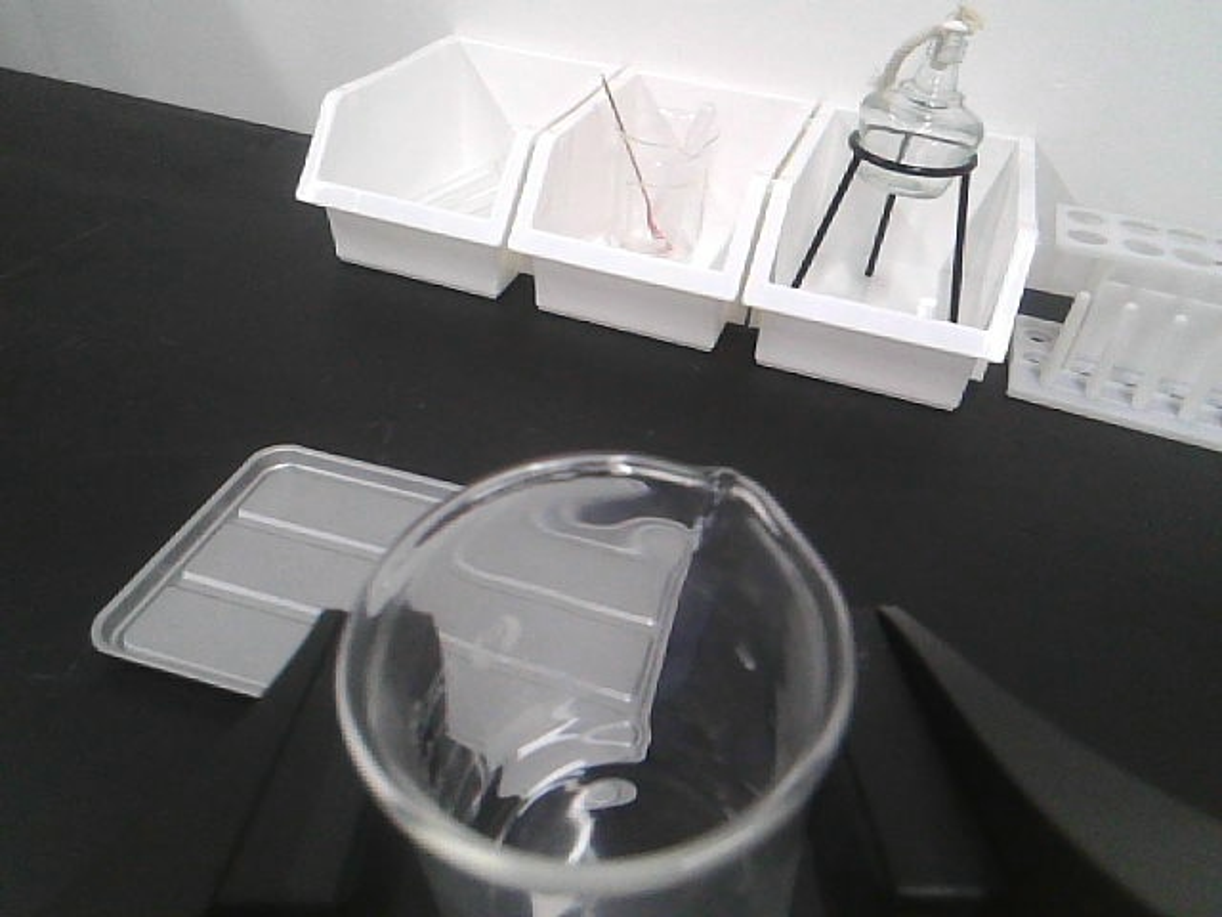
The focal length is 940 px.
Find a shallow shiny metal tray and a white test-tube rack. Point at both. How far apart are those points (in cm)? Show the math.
Shallow shiny metal tray: at (287, 543), depth ≈ 45.2 cm
White test-tube rack: at (1131, 362), depth ≈ 61.0 cm
Offset in the image plane ≈ 49.6 cm
Depth offset = 61.0 − 45.2 = 15.8 cm
Total distance = √(offset in the image plane² + depth offset²) = √(49.6² + 15.8²) = 52.1 cm
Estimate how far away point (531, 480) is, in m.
0.118
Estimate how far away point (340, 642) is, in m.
0.098
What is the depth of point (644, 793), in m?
0.117
